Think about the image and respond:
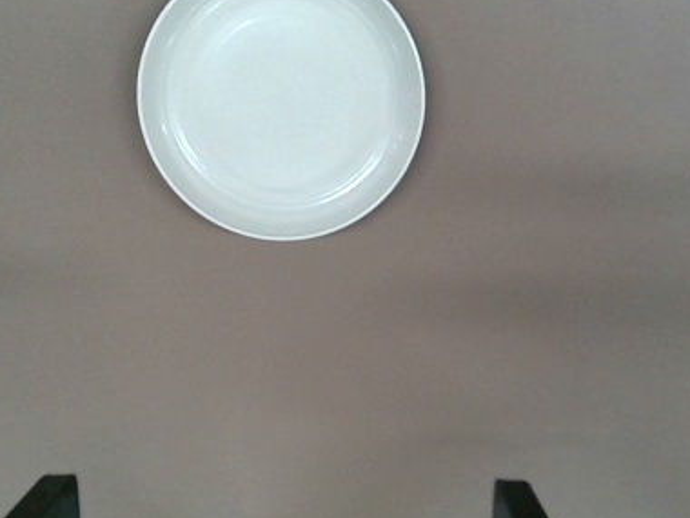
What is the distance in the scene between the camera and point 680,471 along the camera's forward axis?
63.0 centimetres

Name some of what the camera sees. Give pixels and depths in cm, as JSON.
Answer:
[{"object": "beige plate", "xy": [280, 95], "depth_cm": 49.7}]

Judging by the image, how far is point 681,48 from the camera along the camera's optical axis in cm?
50.2

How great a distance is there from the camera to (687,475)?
24.90 inches

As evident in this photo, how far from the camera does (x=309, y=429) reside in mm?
602

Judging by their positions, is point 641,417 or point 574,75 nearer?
point 574,75

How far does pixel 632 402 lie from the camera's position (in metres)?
0.603

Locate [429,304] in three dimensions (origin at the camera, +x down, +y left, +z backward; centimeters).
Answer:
(3.6, -6.7, -56.3)

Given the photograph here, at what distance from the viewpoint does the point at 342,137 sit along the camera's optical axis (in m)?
0.509

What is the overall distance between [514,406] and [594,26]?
1.018 ft

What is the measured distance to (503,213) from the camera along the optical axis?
21.23 inches

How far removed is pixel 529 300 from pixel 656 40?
215mm

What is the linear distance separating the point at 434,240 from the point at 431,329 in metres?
0.076

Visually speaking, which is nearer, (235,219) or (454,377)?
(235,219)

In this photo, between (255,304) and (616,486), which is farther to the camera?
(616,486)

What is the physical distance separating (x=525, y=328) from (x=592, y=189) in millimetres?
123

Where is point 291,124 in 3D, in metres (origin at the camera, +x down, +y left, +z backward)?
(-0.097, 0.039, -0.505)

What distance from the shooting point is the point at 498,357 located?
582 millimetres
